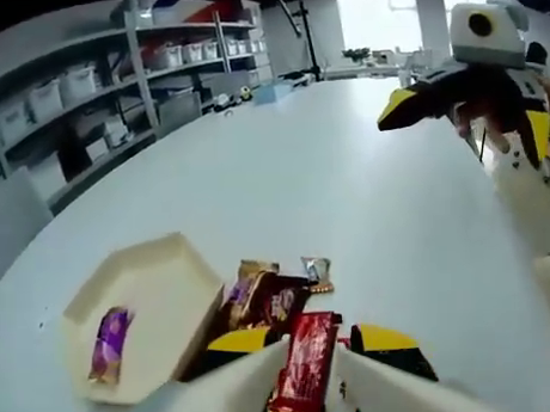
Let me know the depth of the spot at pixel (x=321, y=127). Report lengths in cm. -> Somewhere near 61 centimeters.
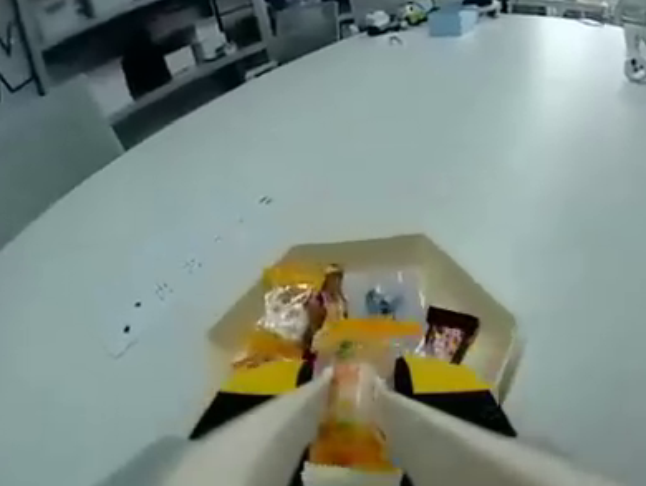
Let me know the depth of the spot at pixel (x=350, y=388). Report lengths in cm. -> Somewhere near 13 centimeters.
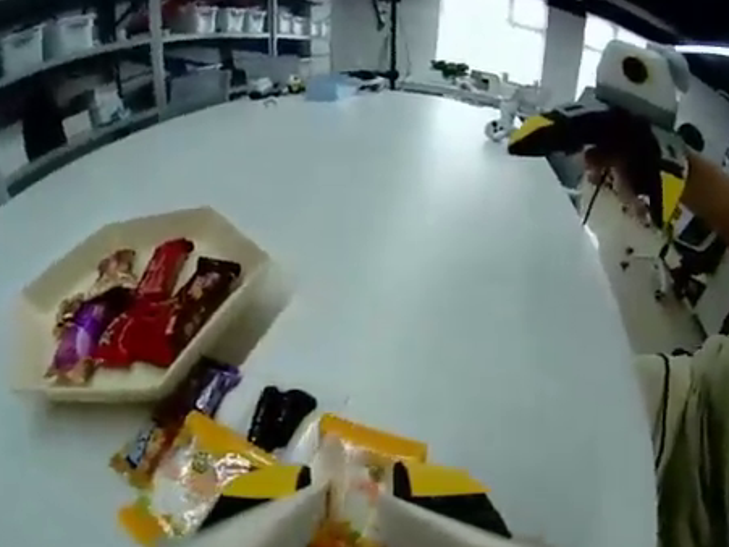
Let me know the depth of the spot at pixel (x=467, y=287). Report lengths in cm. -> Somewhere near 26 centimeters.
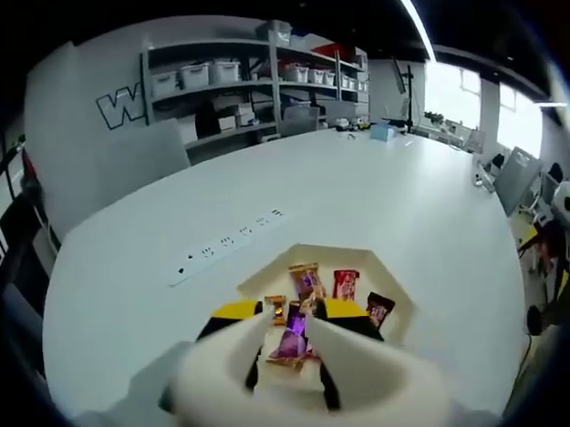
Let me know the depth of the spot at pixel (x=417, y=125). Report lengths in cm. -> Somewhere near 244 centimeters.
